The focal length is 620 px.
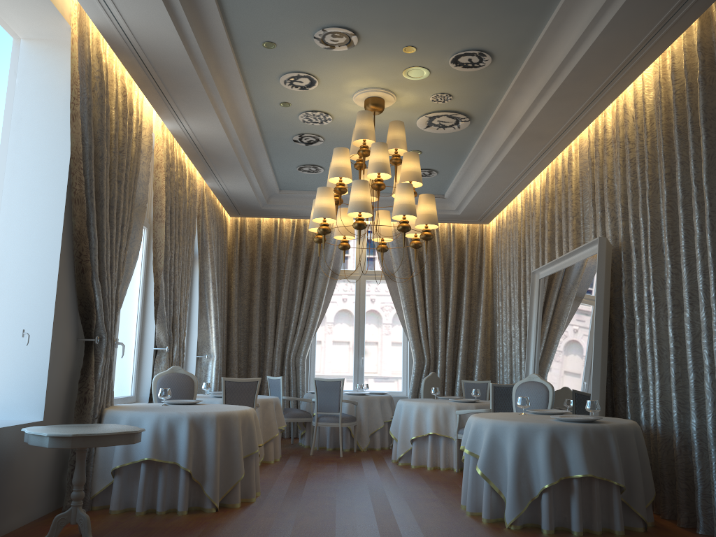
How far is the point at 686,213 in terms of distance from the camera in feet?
17.3

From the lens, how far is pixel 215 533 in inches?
182

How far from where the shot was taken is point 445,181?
401 inches

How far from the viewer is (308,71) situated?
6542 millimetres

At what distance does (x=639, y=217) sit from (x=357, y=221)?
9.05 feet

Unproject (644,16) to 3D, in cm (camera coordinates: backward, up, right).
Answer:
(-495, 201, 229)

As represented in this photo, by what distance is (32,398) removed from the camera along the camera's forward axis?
500 centimetres

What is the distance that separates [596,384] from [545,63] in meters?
3.21

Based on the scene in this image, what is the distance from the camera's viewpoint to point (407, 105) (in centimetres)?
731

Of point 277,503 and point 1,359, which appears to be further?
point 277,503

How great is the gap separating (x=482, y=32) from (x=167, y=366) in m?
5.40

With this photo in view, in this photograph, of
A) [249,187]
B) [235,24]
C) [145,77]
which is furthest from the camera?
[249,187]

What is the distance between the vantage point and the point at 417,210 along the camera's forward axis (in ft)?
22.2

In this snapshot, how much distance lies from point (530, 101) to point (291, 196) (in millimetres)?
5261

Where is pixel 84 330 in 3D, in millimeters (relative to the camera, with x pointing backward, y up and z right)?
(-5625, -561, -2477)

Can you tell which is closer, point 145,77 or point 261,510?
point 261,510

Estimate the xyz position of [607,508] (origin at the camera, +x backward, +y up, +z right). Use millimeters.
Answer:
(-4937, -1912, 1990)

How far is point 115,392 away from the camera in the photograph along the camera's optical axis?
7.79m

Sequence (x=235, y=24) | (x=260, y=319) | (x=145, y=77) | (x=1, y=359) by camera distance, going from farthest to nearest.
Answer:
(x=260, y=319) > (x=145, y=77) > (x=235, y=24) > (x=1, y=359)

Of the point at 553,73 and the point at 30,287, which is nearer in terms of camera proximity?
the point at 30,287

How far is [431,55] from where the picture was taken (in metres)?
6.15

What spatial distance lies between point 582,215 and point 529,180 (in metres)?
1.78

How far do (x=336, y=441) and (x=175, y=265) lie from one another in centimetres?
379
